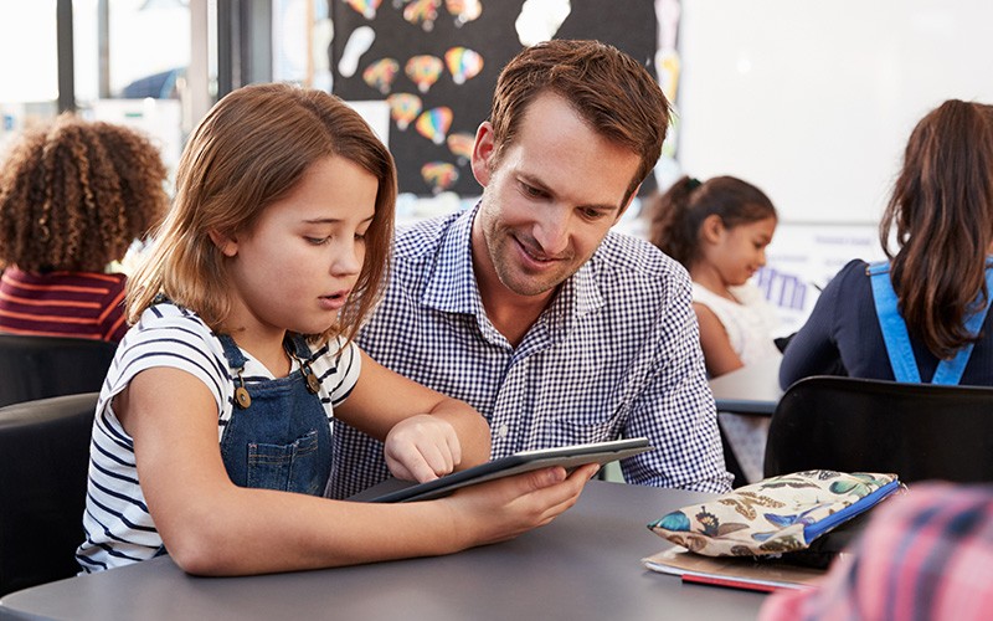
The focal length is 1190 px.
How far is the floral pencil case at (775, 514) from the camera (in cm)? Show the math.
Opposite edges: (668, 541), (902, 484)
Physical size ~ 20.1 cm
Size in pixels = sqrt((902 - 668)**2 + (541 - 484)**2) = 241 px
Depth = focal length * physical size / size in pixels = 1190 * 20.1 / 241 = 99.2 cm
